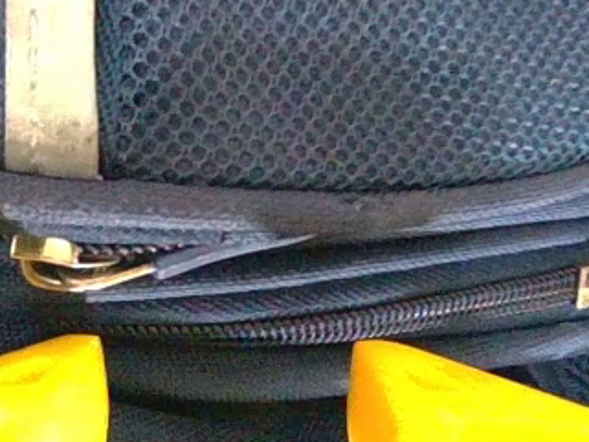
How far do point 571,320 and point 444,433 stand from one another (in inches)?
2.55

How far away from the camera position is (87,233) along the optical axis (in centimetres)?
8.5

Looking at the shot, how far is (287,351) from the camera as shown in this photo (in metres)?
0.110

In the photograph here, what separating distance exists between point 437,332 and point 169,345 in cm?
4.2

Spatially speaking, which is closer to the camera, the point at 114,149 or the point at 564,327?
the point at 114,149

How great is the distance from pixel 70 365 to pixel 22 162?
0.078 feet

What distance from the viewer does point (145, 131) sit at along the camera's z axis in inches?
3.23

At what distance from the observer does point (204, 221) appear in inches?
3.32

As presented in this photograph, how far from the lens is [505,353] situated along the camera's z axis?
12.4 cm

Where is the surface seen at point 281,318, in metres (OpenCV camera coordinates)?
(-0.002, 0.014, 0.109)

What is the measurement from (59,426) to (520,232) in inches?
2.98

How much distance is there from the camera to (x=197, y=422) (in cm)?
11.0

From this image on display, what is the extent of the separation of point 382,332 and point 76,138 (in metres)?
0.057

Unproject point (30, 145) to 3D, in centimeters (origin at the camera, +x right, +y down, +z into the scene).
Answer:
(-3.0, -0.9, 8.0)

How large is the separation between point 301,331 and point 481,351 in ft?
0.104

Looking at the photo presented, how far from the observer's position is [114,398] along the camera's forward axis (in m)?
0.105

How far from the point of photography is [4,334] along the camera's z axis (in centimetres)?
10.0

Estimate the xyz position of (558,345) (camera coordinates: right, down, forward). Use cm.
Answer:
(4.4, 2.0, 12.7)

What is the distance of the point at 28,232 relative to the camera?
0.082 meters
